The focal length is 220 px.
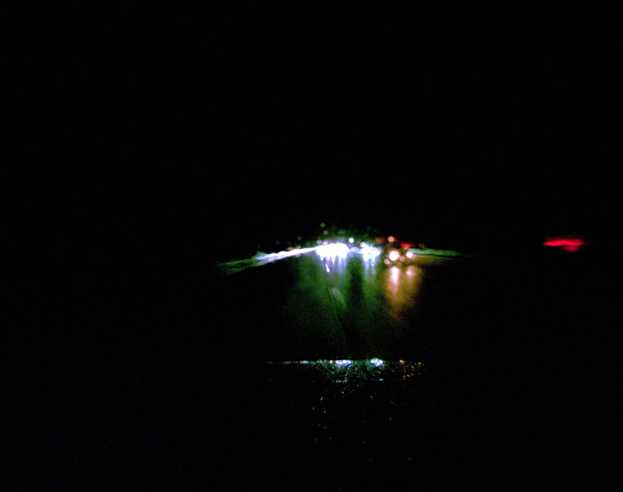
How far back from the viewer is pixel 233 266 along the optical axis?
10.6 meters

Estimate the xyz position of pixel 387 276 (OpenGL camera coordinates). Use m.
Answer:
(3.98, -1.47, -11.65)

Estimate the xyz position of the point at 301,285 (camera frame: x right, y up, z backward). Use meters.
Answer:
(-0.48, -1.60, -9.38)

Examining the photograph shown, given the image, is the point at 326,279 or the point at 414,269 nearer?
the point at 326,279

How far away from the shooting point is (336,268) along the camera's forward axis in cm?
1590

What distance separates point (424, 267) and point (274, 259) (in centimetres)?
1286

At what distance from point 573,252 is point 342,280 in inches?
566

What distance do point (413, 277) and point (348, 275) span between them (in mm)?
3294

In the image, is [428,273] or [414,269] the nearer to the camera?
[428,273]

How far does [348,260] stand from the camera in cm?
2382

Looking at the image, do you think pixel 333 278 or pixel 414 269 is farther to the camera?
pixel 414 269

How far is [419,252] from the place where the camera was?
29061 millimetres

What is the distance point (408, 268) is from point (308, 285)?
891 cm

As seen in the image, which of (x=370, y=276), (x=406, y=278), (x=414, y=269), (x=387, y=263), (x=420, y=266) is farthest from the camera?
(x=387, y=263)

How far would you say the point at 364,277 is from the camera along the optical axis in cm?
1144

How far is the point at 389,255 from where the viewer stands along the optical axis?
19.3 meters

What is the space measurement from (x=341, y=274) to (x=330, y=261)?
448 inches

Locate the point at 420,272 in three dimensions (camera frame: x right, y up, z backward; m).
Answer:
(6.37, -1.40, -12.92)

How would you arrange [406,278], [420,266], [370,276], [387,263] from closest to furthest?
[406,278], [370,276], [420,266], [387,263]

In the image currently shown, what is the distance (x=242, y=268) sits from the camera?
39.5 feet

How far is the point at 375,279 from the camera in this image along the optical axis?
416 inches

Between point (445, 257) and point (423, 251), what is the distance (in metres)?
5.20

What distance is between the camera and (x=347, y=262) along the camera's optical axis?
2145 cm
